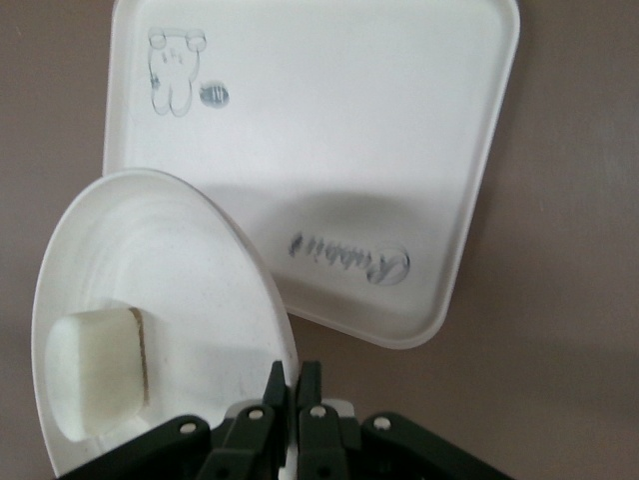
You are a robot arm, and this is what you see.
Comparing pixel (116, 243) with pixel (292, 23), the object at greater depth is pixel (292, 23).
Looking through the camera, pixel (84, 309) is about 0.228 m away.
The z-distance from the camera to pixel (614, 318) is 0.205 m.
In this image, the depth of pixel (48, 443) is roughly 0.225 m.
In the real scene, pixel (84, 309) and pixel (48, 443) are separated by 0.080 m, point to point.
